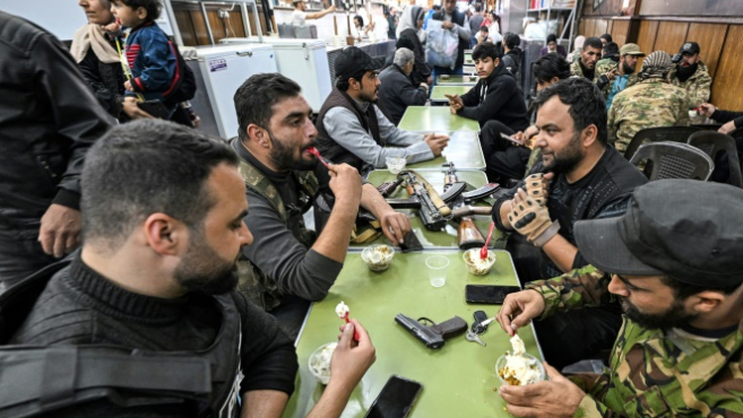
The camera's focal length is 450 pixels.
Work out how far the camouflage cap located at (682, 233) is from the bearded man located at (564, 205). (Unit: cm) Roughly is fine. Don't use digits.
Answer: sixty-two centimetres
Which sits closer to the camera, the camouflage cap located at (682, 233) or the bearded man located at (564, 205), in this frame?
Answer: the camouflage cap
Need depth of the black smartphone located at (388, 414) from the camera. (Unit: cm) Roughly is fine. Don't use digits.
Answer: seventy-four centimetres
